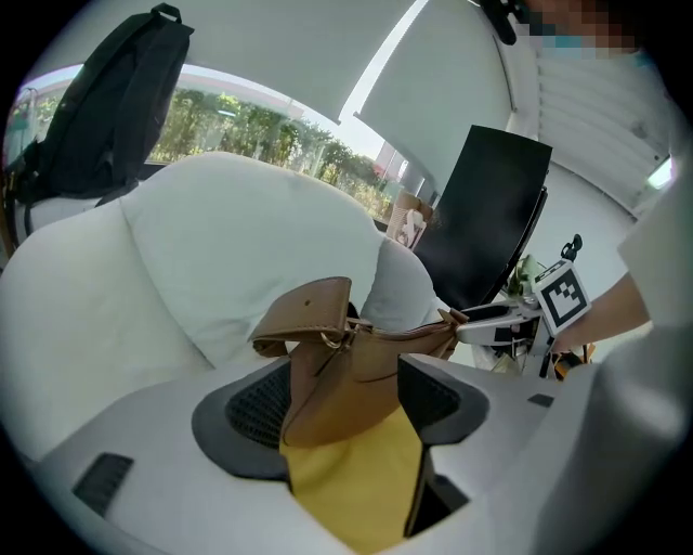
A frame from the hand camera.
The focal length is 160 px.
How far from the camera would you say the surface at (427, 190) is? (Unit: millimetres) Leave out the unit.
952
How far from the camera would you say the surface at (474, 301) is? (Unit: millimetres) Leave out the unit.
504
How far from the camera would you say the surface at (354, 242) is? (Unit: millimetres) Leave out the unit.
332
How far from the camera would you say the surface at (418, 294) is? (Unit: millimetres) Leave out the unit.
414
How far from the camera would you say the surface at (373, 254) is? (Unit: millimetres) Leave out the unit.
381
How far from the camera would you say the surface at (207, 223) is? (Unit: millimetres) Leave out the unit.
151
